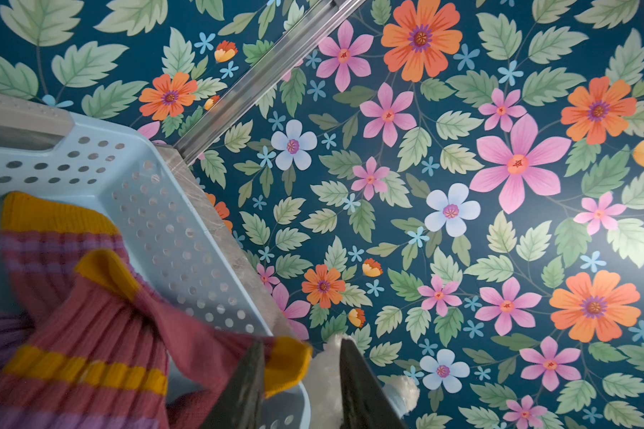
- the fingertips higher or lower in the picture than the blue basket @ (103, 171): Lower
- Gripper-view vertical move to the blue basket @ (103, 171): Up
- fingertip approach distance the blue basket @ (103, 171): 160 millimetres
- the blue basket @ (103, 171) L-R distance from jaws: Left 193 millimetres
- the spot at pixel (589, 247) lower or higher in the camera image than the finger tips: Higher
